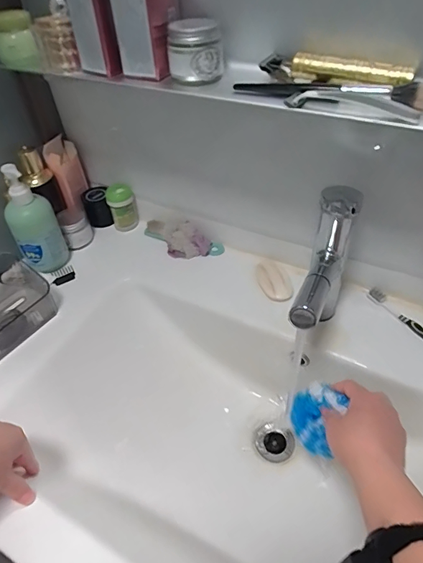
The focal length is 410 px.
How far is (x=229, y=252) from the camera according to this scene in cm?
70.0

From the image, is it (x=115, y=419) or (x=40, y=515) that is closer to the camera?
(x=40, y=515)

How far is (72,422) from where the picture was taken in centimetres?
60.2

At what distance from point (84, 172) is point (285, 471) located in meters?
0.624

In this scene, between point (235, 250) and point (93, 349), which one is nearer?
point (93, 349)

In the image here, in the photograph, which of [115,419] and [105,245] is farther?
[105,245]

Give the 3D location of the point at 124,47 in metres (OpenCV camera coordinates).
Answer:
(-0.099, -0.265, 0.455)

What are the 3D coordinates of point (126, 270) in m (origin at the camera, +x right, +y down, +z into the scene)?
(-0.149, -0.019, 0.707)

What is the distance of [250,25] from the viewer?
19.01 inches

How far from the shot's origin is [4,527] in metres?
0.427

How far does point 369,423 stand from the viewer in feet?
1.308

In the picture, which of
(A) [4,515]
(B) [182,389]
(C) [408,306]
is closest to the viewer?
(A) [4,515]

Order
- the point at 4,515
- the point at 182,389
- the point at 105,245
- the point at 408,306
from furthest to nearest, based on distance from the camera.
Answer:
the point at 105,245 → the point at 182,389 → the point at 408,306 → the point at 4,515

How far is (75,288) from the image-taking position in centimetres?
68.1

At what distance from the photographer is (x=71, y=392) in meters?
0.607

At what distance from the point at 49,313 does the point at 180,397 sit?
0.246m

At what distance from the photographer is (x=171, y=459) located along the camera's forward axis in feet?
2.063

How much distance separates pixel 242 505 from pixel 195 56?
59.1cm

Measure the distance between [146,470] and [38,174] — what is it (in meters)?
0.519

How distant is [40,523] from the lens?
431 millimetres

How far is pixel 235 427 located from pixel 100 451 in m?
0.209

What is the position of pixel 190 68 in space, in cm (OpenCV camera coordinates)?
(-2.3, -23.6, 44.6)

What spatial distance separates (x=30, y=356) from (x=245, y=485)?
0.370 m
